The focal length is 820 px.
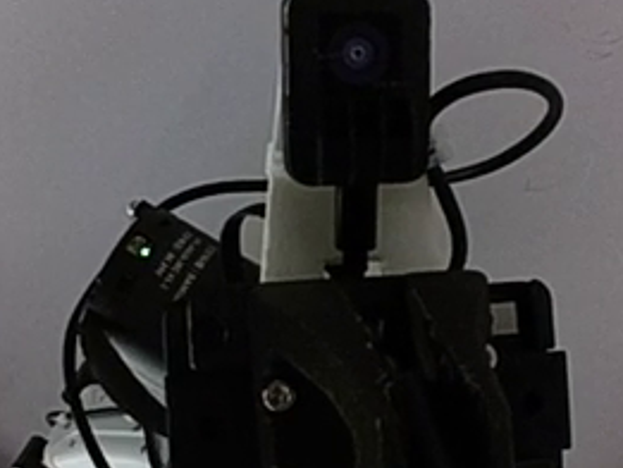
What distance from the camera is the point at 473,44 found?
57.5 centimetres

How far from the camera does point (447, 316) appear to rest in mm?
165

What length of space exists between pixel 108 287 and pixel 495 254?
1.222ft

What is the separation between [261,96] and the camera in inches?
23.50

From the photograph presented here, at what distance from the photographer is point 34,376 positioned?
66.7cm

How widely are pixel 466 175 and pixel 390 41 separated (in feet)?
1.293

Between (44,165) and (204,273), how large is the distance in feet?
1.232

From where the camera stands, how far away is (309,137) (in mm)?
204

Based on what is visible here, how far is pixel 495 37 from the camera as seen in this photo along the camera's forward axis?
1.878 ft

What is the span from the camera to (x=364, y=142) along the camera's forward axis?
0.205 metres

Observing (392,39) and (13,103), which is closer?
(392,39)

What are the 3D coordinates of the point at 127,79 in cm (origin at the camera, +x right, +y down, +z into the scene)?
(-13.9, -11.6, 60.3)

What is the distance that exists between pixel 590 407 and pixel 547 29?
0.300m

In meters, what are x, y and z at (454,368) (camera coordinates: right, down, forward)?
(0.027, 0.025, 0.151)

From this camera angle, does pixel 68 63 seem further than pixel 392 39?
Yes

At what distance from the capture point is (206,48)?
0.592 metres

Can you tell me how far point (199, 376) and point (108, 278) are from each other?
4.75 inches

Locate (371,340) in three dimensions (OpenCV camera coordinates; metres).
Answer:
(0.012, 0.021, 0.159)

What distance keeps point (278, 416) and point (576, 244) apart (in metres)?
0.478

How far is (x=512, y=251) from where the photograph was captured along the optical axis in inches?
23.88
